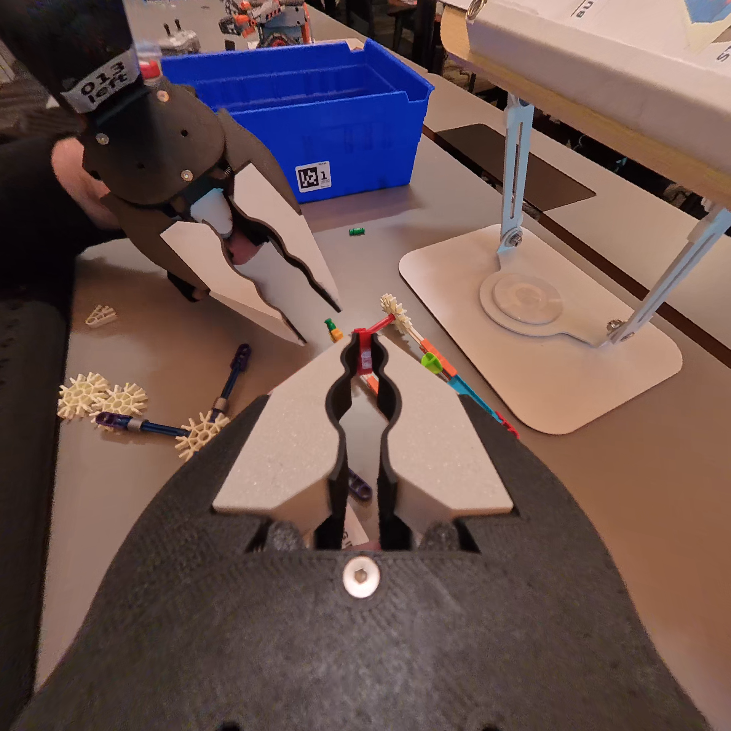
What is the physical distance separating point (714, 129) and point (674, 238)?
13.31 inches

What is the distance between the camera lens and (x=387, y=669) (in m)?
0.04

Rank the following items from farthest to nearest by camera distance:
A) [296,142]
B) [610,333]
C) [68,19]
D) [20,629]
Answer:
[296,142], [610,333], [20,629], [68,19]

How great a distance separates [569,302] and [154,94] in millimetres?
342

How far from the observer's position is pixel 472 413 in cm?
8.8

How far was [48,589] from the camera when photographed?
17.4 cm

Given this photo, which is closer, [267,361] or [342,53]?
[267,361]

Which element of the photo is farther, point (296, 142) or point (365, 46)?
point (365, 46)

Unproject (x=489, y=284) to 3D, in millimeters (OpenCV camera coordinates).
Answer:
(121, -79, 298)

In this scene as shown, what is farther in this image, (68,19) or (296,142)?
(296,142)

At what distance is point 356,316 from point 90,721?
0.875 ft

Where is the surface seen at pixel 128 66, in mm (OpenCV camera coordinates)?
(-115, -144, 148)

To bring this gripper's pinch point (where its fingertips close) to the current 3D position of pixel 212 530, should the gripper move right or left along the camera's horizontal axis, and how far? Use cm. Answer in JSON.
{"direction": "left", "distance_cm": 3.0}

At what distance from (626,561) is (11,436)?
393 mm

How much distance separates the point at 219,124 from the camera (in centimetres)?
17.7

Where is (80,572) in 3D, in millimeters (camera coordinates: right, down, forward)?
(-165, 120, 178)

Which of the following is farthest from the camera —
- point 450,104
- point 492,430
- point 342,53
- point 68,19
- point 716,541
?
point 450,104

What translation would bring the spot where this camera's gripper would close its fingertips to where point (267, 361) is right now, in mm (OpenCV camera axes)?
(-84, 12, 106)

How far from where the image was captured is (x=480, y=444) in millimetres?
78

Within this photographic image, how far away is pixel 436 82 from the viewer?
25.30 inches

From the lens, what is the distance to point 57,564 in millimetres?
180

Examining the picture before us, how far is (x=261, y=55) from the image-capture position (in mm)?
408

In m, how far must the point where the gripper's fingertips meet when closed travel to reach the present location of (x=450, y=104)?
0.65

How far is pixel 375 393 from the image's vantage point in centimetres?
23.8

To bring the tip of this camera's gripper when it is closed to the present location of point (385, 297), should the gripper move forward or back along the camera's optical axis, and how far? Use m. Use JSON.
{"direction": "forward", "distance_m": 0.104}

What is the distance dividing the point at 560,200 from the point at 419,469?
46.6 centimetres

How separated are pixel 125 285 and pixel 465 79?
2826mm
